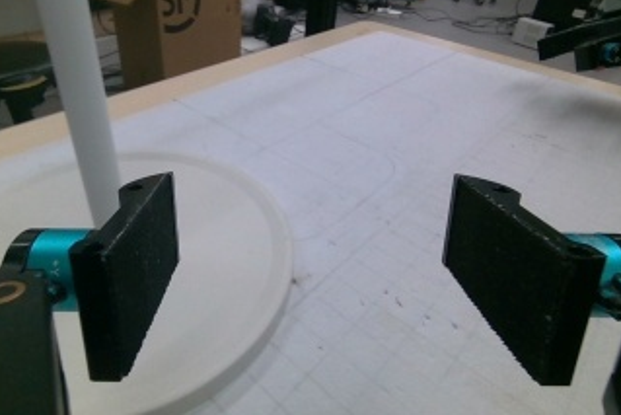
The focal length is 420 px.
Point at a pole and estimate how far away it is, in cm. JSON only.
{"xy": [71, 73], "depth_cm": 17.8}
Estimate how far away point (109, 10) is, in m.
2.54
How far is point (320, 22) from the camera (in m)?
1.45
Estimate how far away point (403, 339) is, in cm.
21.6
